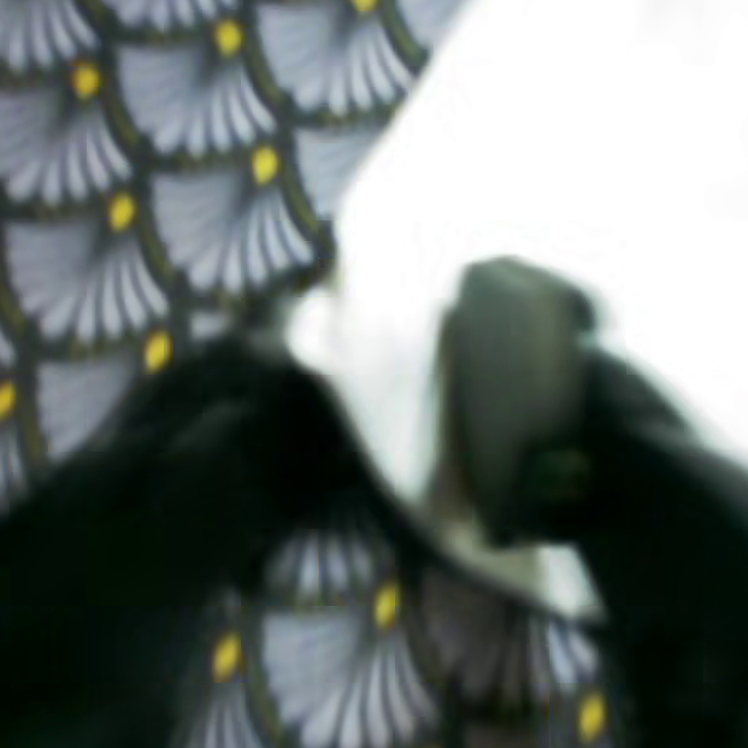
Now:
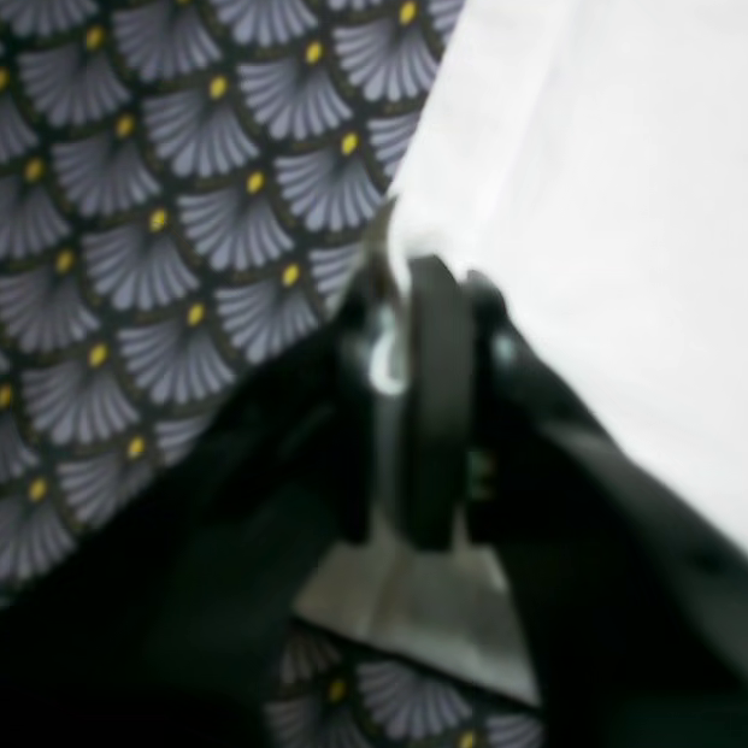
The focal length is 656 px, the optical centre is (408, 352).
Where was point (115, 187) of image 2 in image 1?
out of view
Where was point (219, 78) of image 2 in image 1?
out of view
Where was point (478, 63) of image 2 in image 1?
out of view
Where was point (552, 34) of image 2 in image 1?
out of view
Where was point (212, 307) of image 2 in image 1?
out of view
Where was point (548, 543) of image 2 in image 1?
on the gripper
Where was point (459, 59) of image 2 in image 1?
out of view
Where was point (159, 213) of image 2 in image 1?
out of view
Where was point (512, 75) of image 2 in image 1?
out of view
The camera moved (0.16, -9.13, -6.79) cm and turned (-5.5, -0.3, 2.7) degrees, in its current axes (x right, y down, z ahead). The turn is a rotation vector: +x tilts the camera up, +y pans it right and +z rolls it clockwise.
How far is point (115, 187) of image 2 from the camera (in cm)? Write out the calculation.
In image 1: out of view, so can't triangulate
Depth ≈ 17.9 cm
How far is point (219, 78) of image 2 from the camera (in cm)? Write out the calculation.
In image 1: out of view, so can't triangulate
Depth ≈ 18.1 cm
